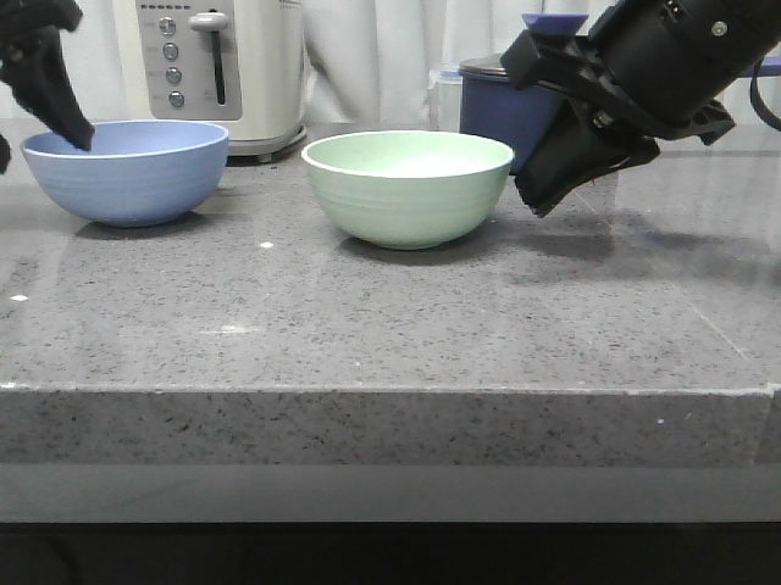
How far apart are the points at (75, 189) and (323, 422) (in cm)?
24.1
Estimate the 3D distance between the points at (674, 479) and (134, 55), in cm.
54.1
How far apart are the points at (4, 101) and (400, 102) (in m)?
0.552
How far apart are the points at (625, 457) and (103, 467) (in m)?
0.236
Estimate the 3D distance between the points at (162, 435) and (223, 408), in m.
0.031
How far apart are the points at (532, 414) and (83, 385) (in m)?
0.183
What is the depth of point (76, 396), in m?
0.244
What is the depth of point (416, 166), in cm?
44.8
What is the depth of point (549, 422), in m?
0.249
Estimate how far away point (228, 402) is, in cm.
24.5
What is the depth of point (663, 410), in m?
0.246
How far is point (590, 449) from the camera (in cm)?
25.4
